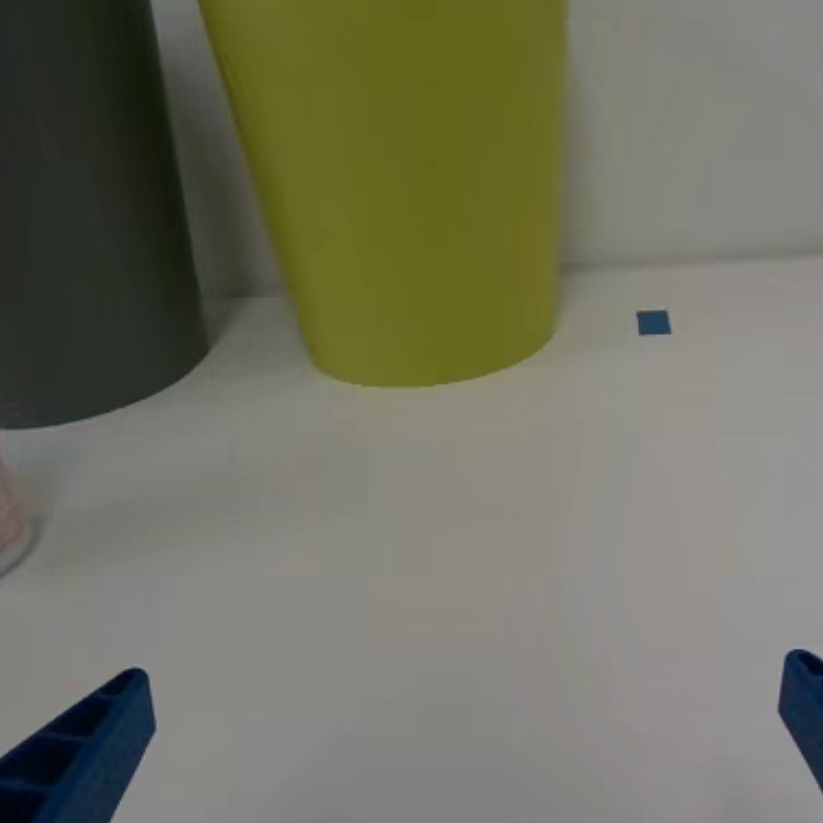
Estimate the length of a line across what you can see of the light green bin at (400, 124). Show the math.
Physical size ≈ 16.6 cm
Opposite edges: (251, 163), (564, 128)
Size in the image = √((564 − 251)² + (163 − 128)²) = 315 px
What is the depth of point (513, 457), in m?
0.402
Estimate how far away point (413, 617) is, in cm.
31.0
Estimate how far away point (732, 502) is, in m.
0.353
